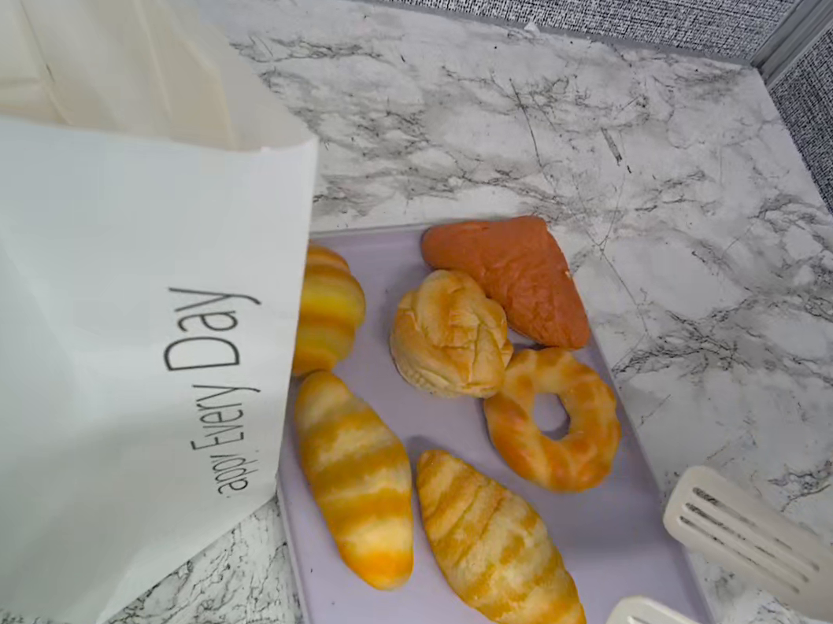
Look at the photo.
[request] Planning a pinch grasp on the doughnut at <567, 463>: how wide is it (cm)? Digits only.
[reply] 9.3
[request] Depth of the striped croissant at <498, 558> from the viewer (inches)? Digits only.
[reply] 12.1
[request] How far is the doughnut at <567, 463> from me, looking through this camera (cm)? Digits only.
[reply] 36.4
